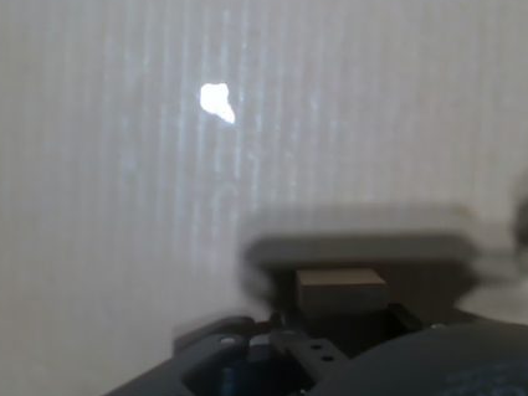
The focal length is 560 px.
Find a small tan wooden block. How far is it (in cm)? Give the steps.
Pixel: (338, 291)
Endpoints: (297, 293), (386, 291)
Size in pixels = √((386 - 297)² + (293 - 291)²) = 89 px
True size ≈ 3.0 cm
Depth = focal length × true size / size in pixels = 560 × 3.0 / 89 = 18.9 cm
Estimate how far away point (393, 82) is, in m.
0.231
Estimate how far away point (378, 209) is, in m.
0.233
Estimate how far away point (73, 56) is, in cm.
23.1
